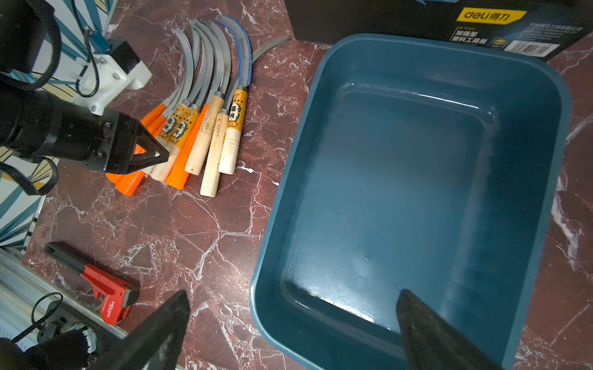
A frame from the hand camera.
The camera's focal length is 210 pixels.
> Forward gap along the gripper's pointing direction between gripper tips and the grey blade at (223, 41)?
About 15.0 in along the axis.
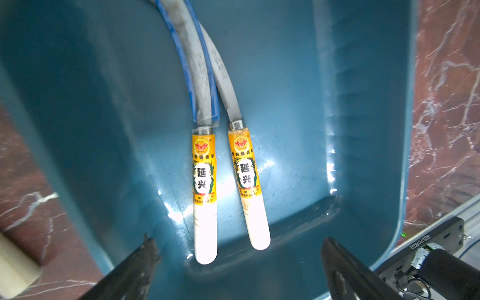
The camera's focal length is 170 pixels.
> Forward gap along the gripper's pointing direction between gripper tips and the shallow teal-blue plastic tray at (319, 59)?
About 5.5 in along the axis.
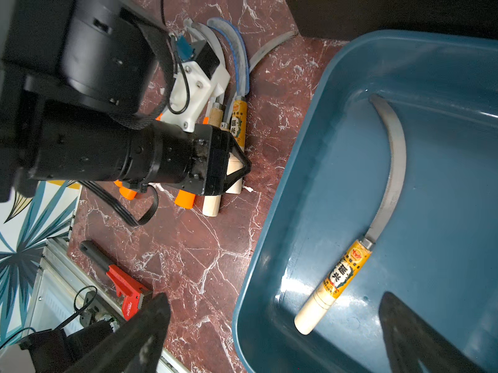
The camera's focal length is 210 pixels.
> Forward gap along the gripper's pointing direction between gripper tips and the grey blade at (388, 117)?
About 7.3 in along the axis.
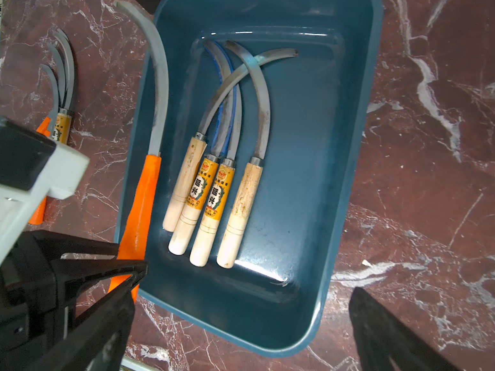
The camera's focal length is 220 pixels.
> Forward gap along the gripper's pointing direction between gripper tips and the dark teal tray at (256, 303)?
About 4.2 in along the axis.
